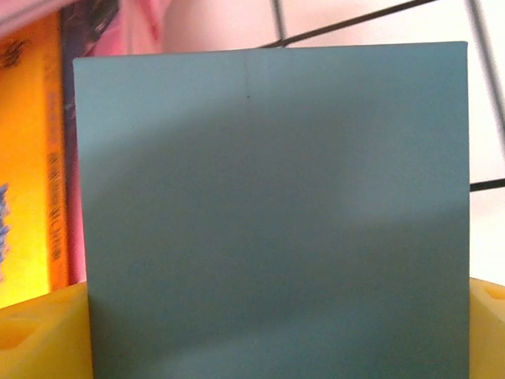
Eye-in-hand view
<question>Measure the gap from the fingertips to the teal book. In cm, please. Roughly is fine. Just the number.</question>
<answer>3</answer>
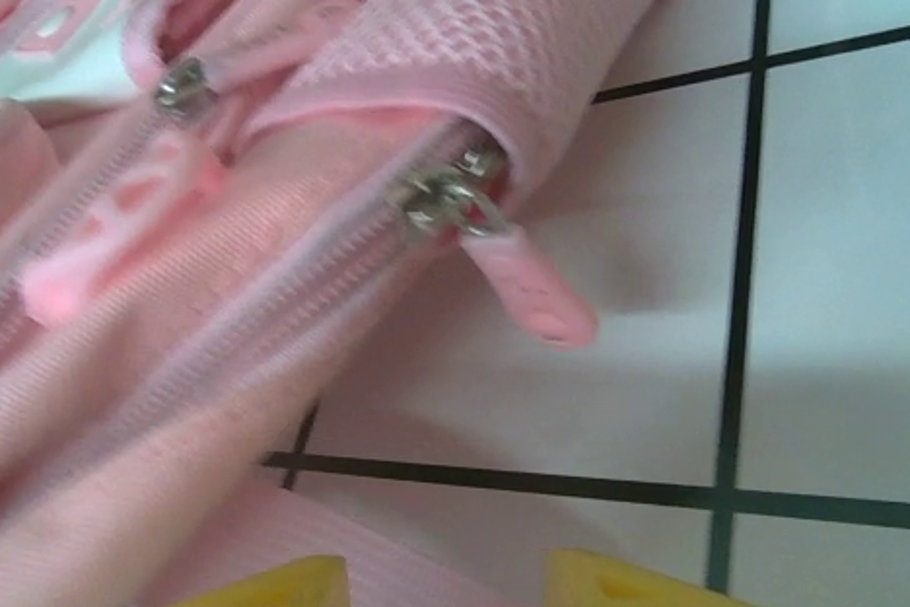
<question>Measure the gap from the fingertips to the strap at (x=411, y=565). In cm, please. Roughly is fine. Just the number.</question>
<answer>6</answer>
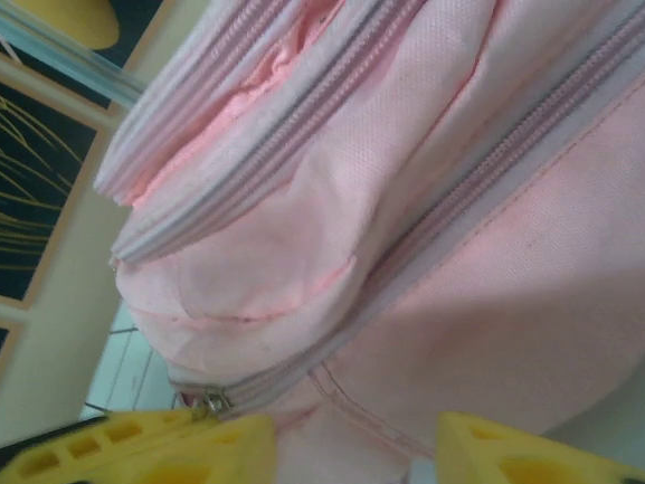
<question>Measure the gap from the fingertips to the zip slider at (x=215, y=400). In cm, please. Roughly is fine. Just the number.</question>
<answer>8</answer>
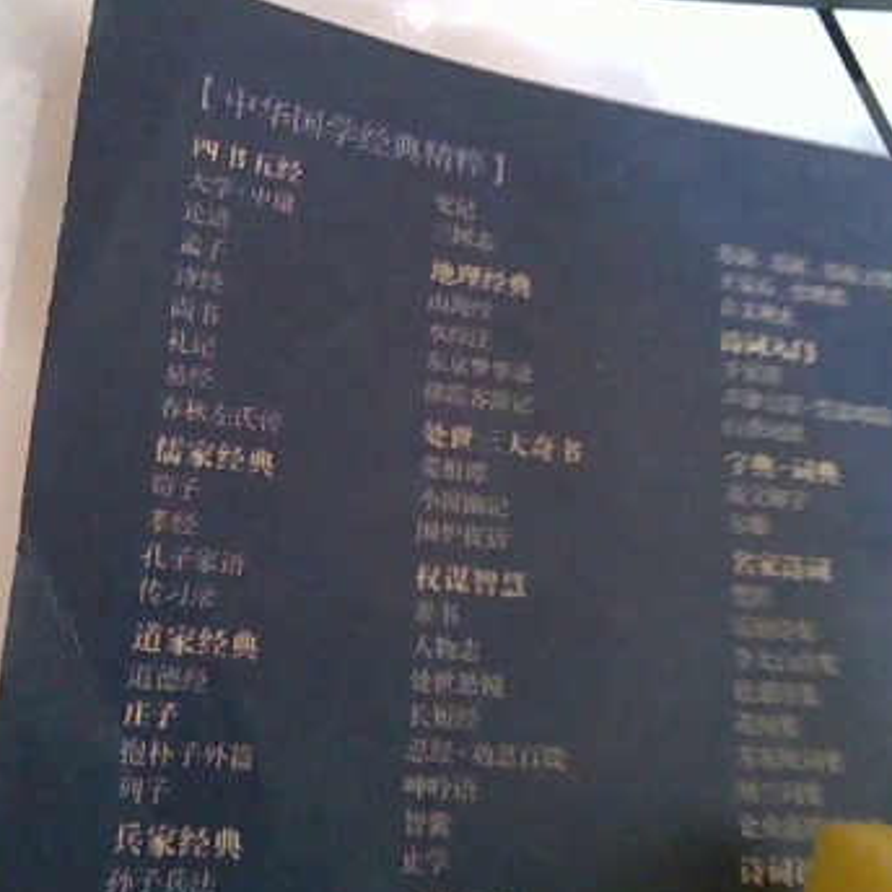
<question>Measure the gap from the fingertips to the dark blue book at (x=597, y=519). In cm, please. Roughly is fine. Just the number.</question>
<answer>4</answer>
